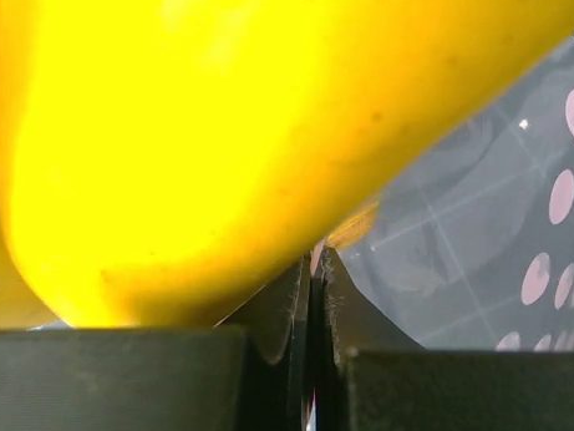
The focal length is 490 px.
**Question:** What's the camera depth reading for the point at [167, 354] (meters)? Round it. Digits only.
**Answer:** 0.03

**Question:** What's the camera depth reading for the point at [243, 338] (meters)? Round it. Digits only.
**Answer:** 0.04

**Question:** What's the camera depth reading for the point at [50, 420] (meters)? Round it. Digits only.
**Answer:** 0.03

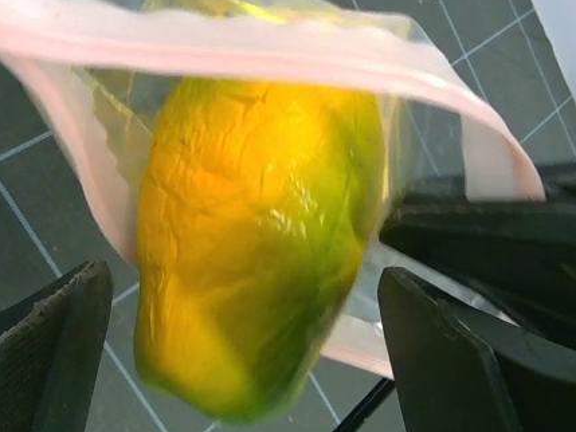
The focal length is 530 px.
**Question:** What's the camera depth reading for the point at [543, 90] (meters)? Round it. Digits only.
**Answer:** 0.58

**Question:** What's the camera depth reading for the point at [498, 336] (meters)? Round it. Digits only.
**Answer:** 0.09

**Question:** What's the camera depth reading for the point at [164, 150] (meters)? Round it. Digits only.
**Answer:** 0.13

